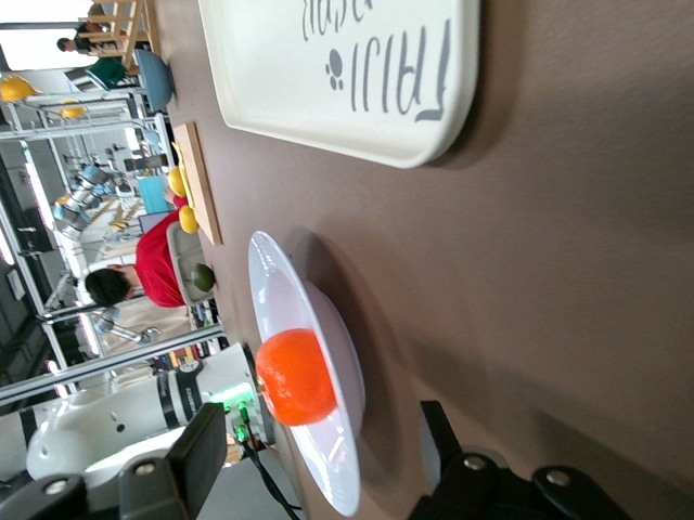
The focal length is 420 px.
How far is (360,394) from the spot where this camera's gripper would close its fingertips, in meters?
0.11

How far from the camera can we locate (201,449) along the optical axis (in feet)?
0.42

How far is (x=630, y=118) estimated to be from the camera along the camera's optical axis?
9.3 centimetres

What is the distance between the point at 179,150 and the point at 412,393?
985 mm

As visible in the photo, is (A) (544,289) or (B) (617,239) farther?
(A) (544,289)

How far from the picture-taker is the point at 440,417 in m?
0.14

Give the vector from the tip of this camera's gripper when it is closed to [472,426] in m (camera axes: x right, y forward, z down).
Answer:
(0.064, 0.018, 0.012)

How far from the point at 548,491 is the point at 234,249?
0.67m

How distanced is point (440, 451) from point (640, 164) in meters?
0.09

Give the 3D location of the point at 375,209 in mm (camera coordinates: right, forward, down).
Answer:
(13, 214, -27)

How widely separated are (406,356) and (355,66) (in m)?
0.15

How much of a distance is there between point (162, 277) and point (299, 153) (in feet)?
6.26

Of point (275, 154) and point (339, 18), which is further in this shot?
point (275, 154)

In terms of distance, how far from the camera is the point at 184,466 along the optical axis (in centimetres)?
11.6

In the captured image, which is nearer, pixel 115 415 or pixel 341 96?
pixel 341 96

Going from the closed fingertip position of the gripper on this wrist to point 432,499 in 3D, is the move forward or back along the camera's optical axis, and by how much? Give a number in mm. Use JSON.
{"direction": "back", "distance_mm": 75}

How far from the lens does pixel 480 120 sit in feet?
0.44

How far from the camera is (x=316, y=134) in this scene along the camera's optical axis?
24.3 centimetres

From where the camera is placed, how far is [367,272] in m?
0.24

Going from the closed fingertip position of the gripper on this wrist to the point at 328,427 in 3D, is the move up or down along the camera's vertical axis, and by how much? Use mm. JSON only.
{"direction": "down", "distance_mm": 77}

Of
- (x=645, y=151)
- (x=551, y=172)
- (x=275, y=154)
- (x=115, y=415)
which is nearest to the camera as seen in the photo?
(x=645, y=151)

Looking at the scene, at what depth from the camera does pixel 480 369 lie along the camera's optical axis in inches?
6.54

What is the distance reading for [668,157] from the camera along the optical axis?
88 mm

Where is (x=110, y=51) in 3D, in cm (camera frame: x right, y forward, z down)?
(-61.4, 106.5, -53.9)

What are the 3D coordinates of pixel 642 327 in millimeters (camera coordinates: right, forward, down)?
(72, 102, 16)

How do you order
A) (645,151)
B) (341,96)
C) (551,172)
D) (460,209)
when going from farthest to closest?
(341,96) → (460,209) → (551,172) → (645,151)

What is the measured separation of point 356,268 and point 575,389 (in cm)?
14.8
